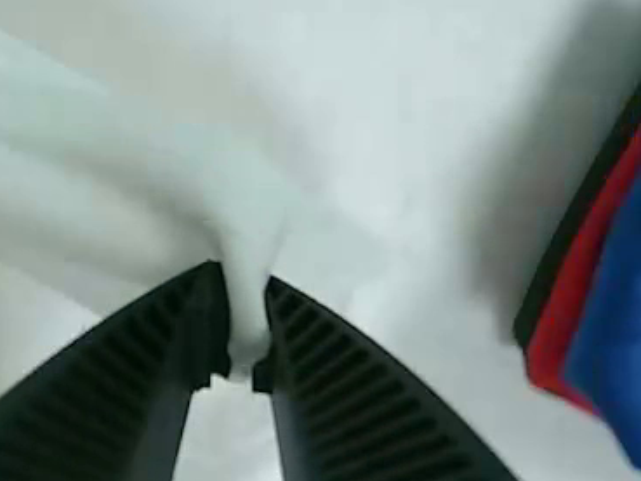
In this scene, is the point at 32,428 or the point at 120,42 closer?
the point at 32,428

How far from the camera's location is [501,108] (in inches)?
9.32

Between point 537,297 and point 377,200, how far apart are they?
55 mm

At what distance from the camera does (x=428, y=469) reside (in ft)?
0.30

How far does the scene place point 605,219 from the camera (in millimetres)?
217

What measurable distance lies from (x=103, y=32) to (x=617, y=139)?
155 millimetres

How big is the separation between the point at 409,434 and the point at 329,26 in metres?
0.16

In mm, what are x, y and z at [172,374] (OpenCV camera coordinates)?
(-21, 19, 111)

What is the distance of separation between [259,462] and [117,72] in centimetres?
13.1

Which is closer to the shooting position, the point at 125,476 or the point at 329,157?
the point at 125,476

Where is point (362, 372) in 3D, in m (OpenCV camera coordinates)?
(0.006, 0.018, 0.108)

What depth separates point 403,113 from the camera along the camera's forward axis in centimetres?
23.6

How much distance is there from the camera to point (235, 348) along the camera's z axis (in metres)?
0.14

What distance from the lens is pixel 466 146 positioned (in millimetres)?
238

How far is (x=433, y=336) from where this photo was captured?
0.25m

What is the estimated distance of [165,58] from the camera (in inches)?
9.01

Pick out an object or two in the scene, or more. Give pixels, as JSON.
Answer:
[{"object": "white shirt", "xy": [32, 181]}]

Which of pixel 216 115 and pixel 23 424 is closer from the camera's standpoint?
pixel 23 424
